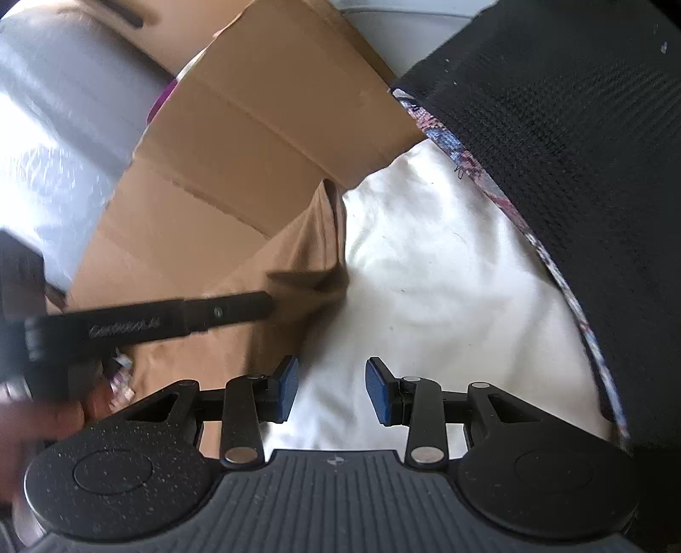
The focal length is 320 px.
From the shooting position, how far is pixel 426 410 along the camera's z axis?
7.6cm

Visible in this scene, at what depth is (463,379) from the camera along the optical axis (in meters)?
0.136

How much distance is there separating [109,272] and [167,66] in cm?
43.1

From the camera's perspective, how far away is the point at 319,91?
24.3 centimetres

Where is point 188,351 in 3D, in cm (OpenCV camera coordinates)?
(-19.1, 8.3, 36.6)

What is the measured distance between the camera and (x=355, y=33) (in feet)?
0.701

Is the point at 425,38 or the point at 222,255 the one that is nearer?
the point at 425,38

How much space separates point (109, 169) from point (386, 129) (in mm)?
432

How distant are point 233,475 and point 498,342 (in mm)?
123

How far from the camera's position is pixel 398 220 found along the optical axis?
0.745 ft

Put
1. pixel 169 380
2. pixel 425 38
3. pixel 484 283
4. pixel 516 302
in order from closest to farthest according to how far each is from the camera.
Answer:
pixel 516 302, pixel 484 283, pixel 425 38, pixel 169 380

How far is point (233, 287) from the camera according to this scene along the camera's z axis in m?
0.364

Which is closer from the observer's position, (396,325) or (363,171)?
(396,325)

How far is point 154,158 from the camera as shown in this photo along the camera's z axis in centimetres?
27.6

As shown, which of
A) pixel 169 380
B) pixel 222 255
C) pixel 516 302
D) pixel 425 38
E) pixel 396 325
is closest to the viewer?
pixel 516 302

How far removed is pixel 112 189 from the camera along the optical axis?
407mm

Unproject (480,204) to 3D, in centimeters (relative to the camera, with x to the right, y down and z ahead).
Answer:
(8.8, -5.1, 18.1)

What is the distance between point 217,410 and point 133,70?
0.708 metres

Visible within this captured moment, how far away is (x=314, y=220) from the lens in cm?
29.6

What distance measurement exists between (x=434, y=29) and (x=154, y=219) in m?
0.411

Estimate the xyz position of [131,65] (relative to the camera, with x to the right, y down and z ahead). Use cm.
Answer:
(-43.2, -45.8, 42.9)

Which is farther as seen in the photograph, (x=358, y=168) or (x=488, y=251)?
(x=358, y=168)

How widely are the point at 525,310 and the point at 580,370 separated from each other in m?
0.039
